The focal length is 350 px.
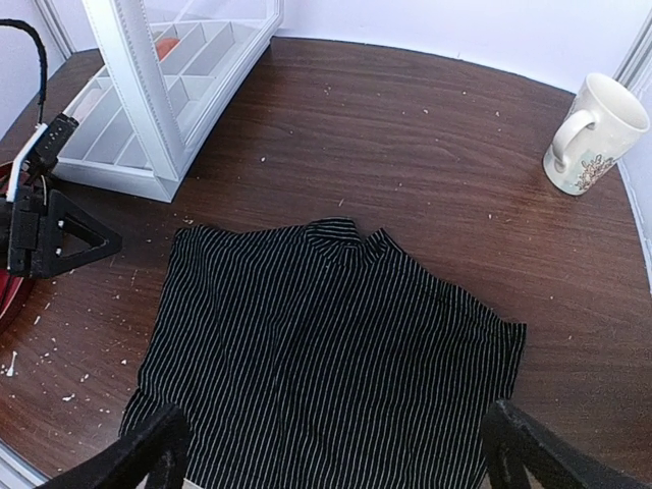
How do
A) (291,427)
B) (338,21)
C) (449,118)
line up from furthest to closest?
(338,21)
(449,118)
(291,427)

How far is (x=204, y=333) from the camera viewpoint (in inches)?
11.62

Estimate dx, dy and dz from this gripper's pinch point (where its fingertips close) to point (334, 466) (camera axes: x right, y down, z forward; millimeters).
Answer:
(2, 127, 148)

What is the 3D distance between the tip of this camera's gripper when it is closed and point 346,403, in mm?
193

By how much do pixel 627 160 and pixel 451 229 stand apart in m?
0.351

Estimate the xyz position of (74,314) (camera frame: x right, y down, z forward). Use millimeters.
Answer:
(-278, 79, 301)

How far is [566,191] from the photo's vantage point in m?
0.368

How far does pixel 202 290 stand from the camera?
31.6 centimetres

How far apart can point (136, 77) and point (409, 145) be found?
12.12 inches

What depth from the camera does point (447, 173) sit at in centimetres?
38.2

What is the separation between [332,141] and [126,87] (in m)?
0.248

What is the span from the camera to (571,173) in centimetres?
34.2

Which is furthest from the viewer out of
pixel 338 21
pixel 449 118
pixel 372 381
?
pixel 338 21

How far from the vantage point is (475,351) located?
0.935ft

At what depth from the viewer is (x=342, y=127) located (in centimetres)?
41.5

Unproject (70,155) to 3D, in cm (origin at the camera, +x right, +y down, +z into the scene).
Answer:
(-34.7, -11.6, 36.3)

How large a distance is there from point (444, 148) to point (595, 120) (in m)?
0.187

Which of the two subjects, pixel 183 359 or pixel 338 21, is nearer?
pixel 183 359

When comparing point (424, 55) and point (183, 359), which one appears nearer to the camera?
point (183, 359)

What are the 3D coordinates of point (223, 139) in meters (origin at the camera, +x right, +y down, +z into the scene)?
(-0.135, -0.129, 0.409)

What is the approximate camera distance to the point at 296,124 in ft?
1.371

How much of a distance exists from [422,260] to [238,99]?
33.0 cm

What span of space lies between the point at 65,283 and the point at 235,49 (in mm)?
433

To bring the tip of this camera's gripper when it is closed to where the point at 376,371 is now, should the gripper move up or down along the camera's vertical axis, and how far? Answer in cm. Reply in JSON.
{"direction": "down", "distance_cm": 5.5}

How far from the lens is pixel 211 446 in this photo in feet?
0.803

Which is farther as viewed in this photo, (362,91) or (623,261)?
(362,91)

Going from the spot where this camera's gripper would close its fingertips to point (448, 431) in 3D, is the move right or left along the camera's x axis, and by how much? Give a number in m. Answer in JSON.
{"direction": "right", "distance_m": 0.099}
